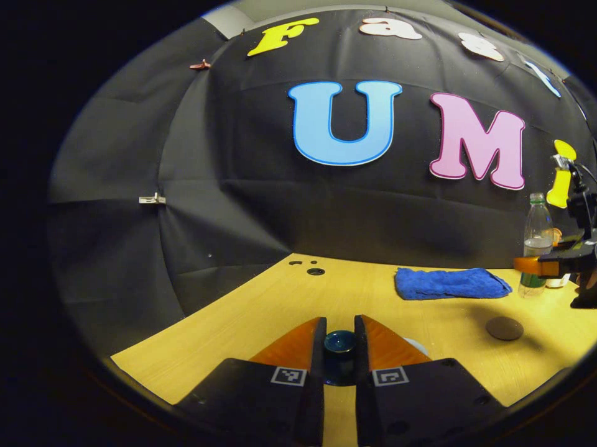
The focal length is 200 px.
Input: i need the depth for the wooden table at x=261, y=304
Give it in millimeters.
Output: I'd say 393 mm.
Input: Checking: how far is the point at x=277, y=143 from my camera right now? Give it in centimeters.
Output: Depth: 58.1 cm.
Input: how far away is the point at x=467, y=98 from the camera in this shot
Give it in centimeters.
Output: That's 30.2 cm.
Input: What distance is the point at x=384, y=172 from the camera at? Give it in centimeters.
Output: 49.3 cm from the camera.
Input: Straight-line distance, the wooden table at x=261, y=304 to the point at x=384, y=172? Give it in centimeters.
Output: It's about 48.9 cm.
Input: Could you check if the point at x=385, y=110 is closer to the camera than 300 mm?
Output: Nope
